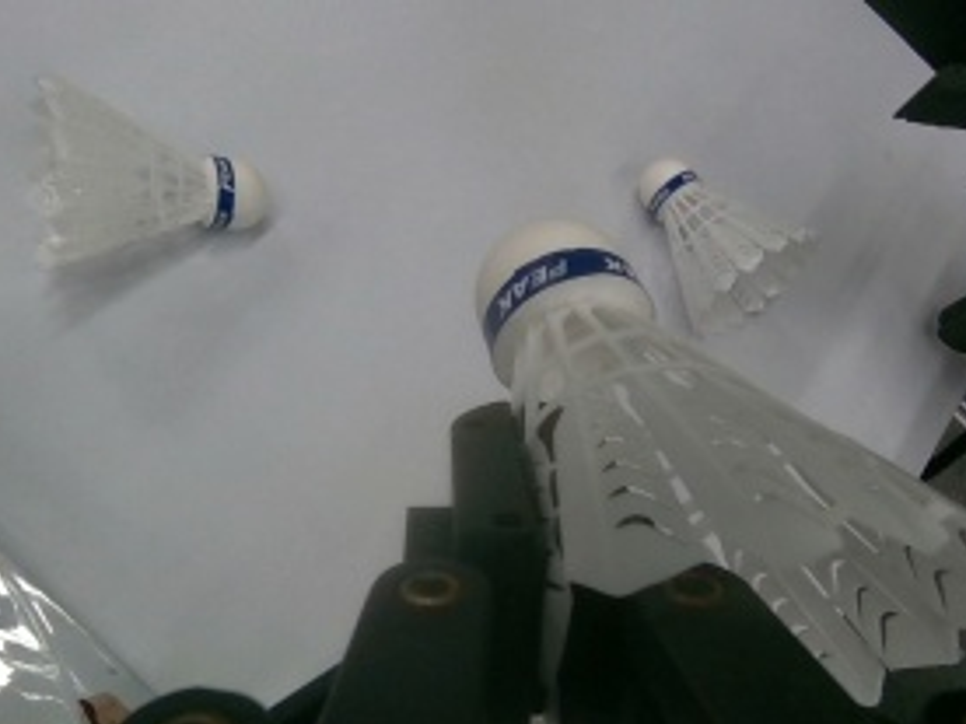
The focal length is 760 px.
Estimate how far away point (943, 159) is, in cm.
43.0
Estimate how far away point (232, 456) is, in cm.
27.3
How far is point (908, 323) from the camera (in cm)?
39.0
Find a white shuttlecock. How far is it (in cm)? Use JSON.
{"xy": [127, 190], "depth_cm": 24.6}
